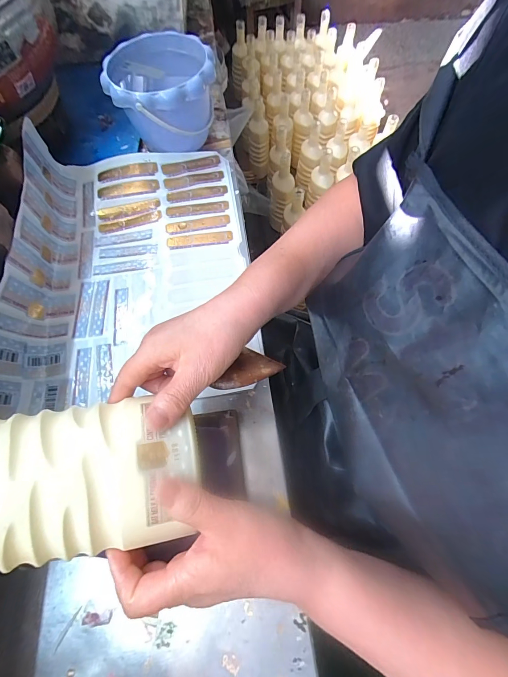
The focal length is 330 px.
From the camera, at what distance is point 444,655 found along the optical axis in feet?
0.679

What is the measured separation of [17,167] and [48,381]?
0.259 m

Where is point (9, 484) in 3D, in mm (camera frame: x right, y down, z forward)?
(-148, 88, 199)

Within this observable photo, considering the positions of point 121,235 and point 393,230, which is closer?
point 393,230

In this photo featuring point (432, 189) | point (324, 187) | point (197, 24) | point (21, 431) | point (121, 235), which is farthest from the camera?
point (324, 187)

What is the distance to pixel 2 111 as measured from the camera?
41.6 centimetres

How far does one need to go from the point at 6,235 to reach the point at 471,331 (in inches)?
17.89

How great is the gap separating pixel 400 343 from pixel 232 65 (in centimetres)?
156.6

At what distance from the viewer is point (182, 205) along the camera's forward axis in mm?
490

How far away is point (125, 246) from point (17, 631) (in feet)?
1.417

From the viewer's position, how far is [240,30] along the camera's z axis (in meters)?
1.334

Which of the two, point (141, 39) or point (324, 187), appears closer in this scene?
point (141, 39)

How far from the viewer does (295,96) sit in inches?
45.61

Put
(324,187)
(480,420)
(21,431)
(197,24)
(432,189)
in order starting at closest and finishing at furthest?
1. (480,420)
2. (432,189)
3. (21,431)
4. (197,24)
5. (324,187)

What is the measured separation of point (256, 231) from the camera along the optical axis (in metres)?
1.252

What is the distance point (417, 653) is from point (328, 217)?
13.15 inches

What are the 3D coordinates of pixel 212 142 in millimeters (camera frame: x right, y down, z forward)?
(-70, -327, 550)

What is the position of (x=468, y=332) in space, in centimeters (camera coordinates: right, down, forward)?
(11.5, -0.3, 17.7)

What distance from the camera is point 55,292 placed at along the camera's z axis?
43.5 centimetres

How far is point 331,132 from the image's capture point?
1145mm

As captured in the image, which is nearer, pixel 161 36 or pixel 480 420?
pixel 480 420

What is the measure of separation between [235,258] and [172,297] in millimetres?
101

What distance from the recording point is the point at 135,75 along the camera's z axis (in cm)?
49.2
